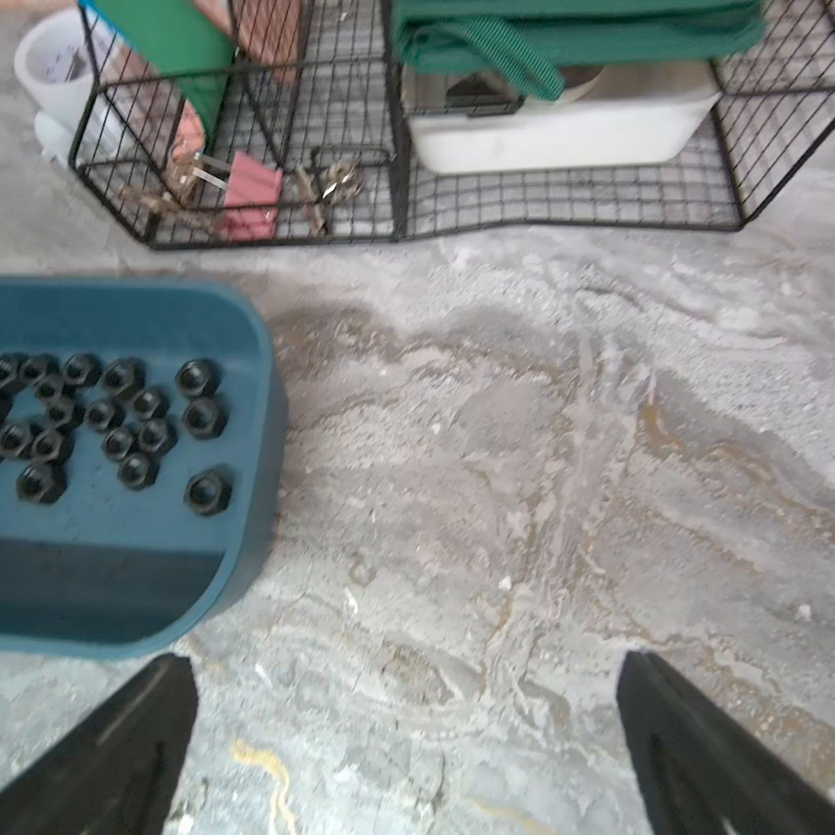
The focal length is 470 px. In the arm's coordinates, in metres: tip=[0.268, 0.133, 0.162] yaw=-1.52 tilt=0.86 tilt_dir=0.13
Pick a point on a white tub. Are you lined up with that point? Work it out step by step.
White tub: at (557, 138)
Where the gripper would land if lowered vertically: (443, 645)
Error right in the image ~ 0.076 m
Error up in the image ~ 0.265 m
Image right, in the arm's axes = (cos(yaw), sin(yaw)) = (cos(-1.52), sin(-1.52)) = (0.051, -0.999)
Image up, in the arm's axes = (-sin(yaw), cos(yaw)) = (0.999, 0.051)
Move = error right * image right + error up * image up = 0.076 * (0.051, -0.999) + 0.265 * (0.999, 0.051) = (0.269, -0.062) m
Goal = tip + move = (0.268, 0.133) + (0.269, -0.062) = (0.537, 0.071) m
Distance to move = sqrt(0.269**2 + (-0.062)**2) = 0.276 m
Lined up (within 0.02 m)? 0.276 >= 0.02, so no
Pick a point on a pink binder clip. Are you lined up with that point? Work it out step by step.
Pink binder clip: at (250, 195)
Where the gripper would land if lowered vertically: (443, 645)
Error right in the image ~ -0.126 m
Error up in the image ~ 0.259 m
Image right, in the arm's axes = (cos(yaw), sin(yaw)) = (cos(-1.52), sin(-1.52)) = (0.051, -0.999)
Image up, in the arm's axes = (-sin(yaw), cos(yaw)) = (0.999, 0.051)
Move = error right * image right + error up * image up = -0.126 * (0.051, -0.999) + 0.259 * (0.999, 0.051) = (0.252, 0.139) m
Goal = tip + move = (0.268, 0.133) + (0.252, 0.139) = (0.520, 0.272) m
Distance to move = sqrt(0.252**2 + 0.139**2) = 0.288 m
Lined up (within 0.02 m)? 0.288 >= 0.02, so no
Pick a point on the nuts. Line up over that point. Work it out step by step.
Nuts: at (94, 419)
Where the gripper would land if lowered vertically: (443, 645)
Error right in the image ~ -0.210 m
Error up in the image ~ 0.115 m
Image right, in the arm's axes = (cos(yaw), sin(yaw)) = (cos(-1.52), sin(-1.52)) = (0.051, -0.999)
Image up, in the arm's axes = (-sin(yaw), cos(yaw)) = (0.999, 0.051)
Move = error right * image right + error up * image up = -0.210 * (0.051, -0.999) + 0.115 * (0.999, 0.051) = (0.104, 0.216) m
Goal = tip + move = (0.268, 0.133) + (0.104, 0.216) = (0.372, 0.349) m
Distance to move = sqrt(0.104**2 + 0.216**2) = 0.240 m
Lined up before the move (within 0.02 m)? 0.240 >= 0.02, so no
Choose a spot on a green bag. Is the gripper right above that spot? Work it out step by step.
Green bag: at (564, 28)
Where the gripper would land if lowered vertically: (443, 645)
Error right in the image ~ 0.066 m
Error up in the image ~ 0.253 m
Image right, in the arm's axes = (cos(yaw), sin(yaw)) = (cos(-1.52), sin(-1.52)) = (0.051, -0.999)
Image up, in the arm's axes = (-sin(yaw), cos(yaw)) = (0.999, 0.051)
Move = error right * image right + error up * image up = 0.066 * (0.051, -0.999) + 0.253 * (0.999, 0.051) = (0.256, -0.053) m
Goal = tip + move = (0.268, 0.133) + (0.256, -0.053) = (0.524, 0.080) m
Distance to move = sqrt(0.256**2 + (-0.053)**2) = 0.261 m
Lined up (within 0.02 m)? 0.261 >= 0.02, so no
